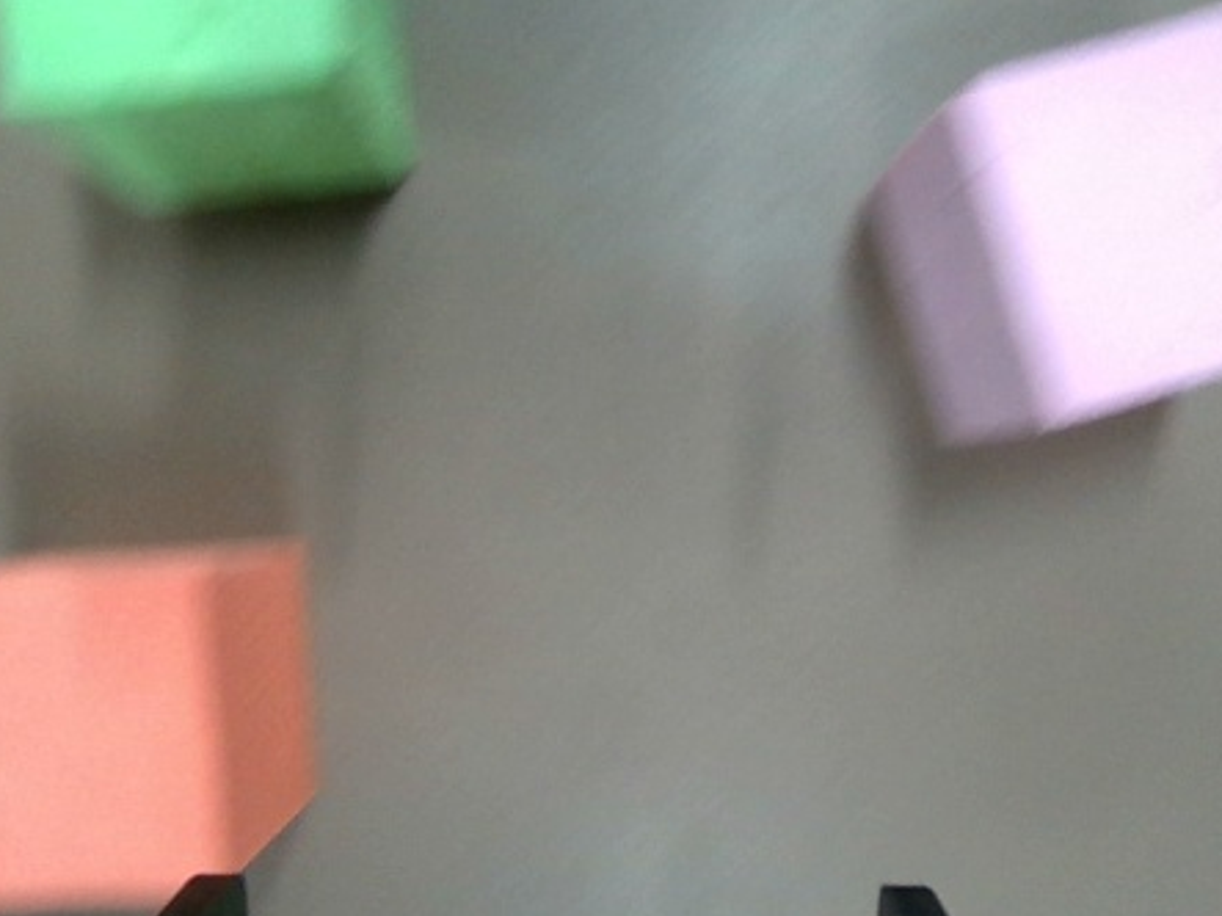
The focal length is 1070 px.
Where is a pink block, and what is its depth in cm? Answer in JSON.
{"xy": [1115, 227], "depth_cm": 19.4}
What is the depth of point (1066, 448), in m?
0.255
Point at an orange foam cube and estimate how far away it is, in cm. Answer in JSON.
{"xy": [86, 724], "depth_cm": 19.3}
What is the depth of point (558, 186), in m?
0.249
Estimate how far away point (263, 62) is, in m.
0.189
